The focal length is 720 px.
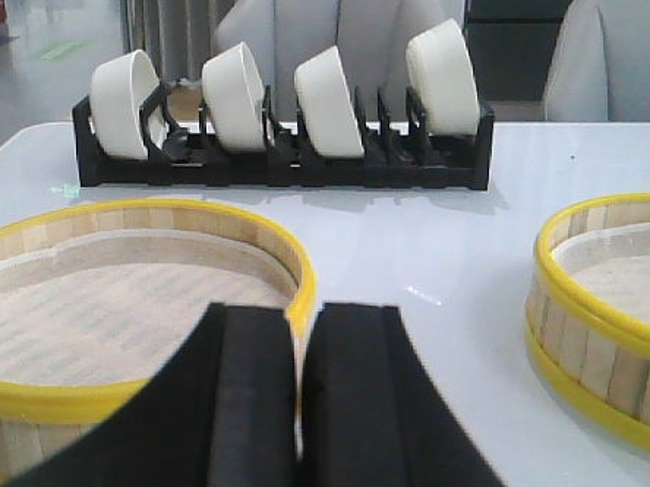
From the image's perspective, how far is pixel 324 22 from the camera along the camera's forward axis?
5.036 feet

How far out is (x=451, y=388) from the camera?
43.1 centimetres

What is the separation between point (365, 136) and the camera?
76.2cm

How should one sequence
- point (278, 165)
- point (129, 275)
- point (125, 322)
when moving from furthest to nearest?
point (278, 165) → point (129, 275) → point (125, 322)

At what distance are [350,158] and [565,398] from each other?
0.352 meters

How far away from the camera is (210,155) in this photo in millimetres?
715

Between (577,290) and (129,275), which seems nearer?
(577,290)

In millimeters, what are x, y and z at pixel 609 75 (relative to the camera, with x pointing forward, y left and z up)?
(1061, -418, 248)

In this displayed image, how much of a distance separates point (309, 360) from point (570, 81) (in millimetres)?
1003

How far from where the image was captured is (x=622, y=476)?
0.372 metres

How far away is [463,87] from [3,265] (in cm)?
43.0

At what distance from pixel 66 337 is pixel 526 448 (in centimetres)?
26.6

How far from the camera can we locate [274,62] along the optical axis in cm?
153.3

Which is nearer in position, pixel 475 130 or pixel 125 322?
pixel 125 322

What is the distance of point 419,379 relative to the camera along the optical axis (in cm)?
9.6

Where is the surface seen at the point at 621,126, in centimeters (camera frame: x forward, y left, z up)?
(91.3, -37.2, 14.8)

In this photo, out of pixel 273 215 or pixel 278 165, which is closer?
pixel 273 215

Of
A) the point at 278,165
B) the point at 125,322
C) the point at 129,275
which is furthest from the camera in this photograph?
the point at 278,165

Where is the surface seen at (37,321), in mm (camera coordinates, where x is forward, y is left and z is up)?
(442, 177, -47)

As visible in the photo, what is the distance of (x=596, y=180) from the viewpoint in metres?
0.742

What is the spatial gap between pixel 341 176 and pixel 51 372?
373 millimetres

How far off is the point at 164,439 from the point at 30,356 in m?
0.366

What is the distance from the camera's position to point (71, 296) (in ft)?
1.531
